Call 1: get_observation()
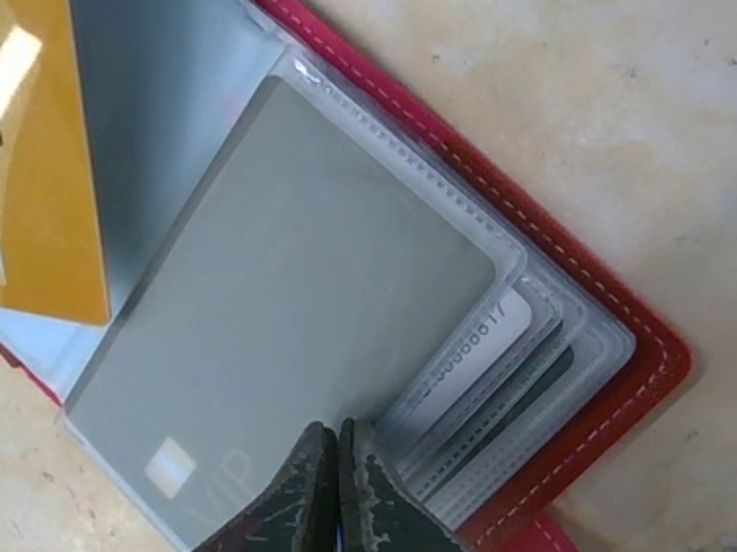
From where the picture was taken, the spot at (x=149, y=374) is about 16.5 cm away.
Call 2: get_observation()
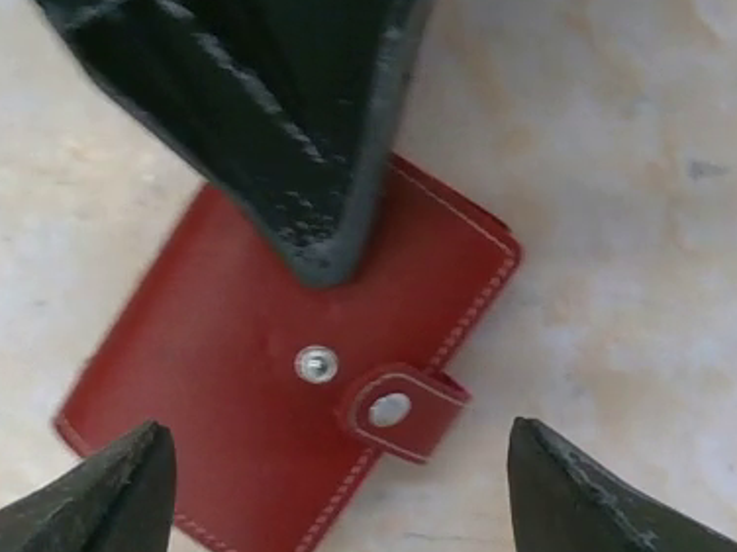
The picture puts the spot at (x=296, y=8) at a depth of 14.5 cm.
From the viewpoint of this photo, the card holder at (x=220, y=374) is 20.4 cm away.
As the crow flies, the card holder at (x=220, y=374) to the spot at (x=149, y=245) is 4.3 cm.
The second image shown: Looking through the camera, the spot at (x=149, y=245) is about 22.4 cm away.
